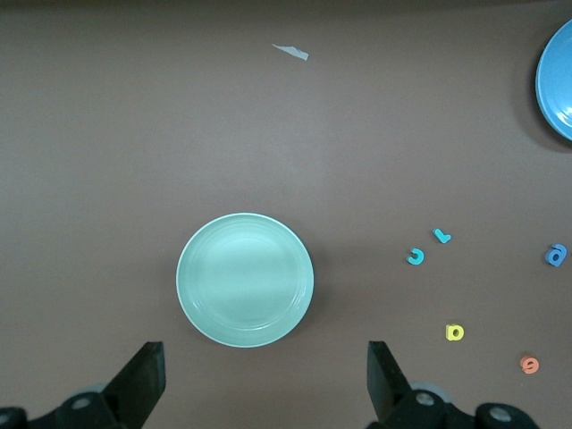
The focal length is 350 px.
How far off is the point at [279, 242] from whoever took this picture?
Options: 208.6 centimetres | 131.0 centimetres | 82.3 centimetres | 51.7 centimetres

51.7 centimetres

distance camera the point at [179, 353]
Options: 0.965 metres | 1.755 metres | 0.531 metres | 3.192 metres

0.531 metres

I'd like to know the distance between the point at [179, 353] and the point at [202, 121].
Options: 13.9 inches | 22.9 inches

13.9 inches

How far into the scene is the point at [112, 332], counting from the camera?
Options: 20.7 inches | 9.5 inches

20.7 inches

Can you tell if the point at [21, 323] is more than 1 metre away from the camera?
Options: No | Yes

No

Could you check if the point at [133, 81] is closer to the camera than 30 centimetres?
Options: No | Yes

No

